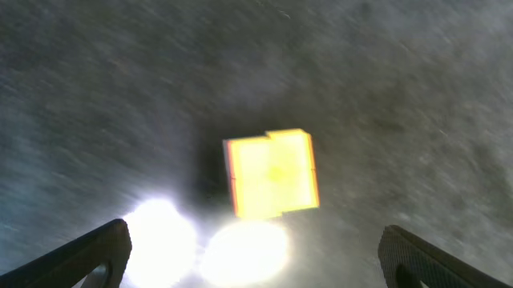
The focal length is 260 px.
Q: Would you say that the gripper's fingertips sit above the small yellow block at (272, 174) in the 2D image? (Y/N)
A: N.
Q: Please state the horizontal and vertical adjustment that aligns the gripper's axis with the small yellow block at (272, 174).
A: Right 0.010 m, down 0.020 m.
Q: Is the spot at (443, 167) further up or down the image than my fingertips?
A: Up.
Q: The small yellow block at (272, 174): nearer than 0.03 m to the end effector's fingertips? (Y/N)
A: N.
